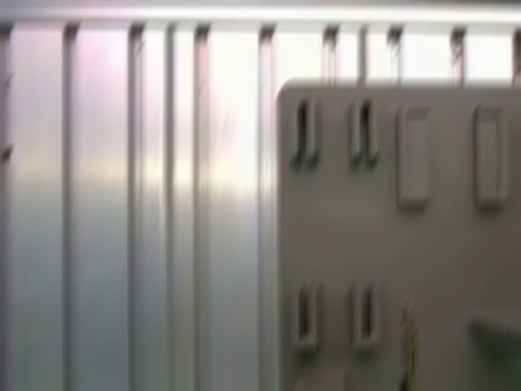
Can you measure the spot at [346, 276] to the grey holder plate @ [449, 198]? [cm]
Roughly 7.8 cm
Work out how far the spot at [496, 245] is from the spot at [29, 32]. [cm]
Roughly 31.4 cm
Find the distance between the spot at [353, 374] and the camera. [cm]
Roughly 39.8 cm
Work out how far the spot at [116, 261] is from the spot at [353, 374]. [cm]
Roughly 16.1 cm
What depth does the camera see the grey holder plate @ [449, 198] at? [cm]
Roughly 40.2 cm
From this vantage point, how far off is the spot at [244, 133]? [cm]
Roughly 42.9 cm
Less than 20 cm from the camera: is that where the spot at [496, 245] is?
No
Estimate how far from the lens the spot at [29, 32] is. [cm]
Roughly 45.0 cm
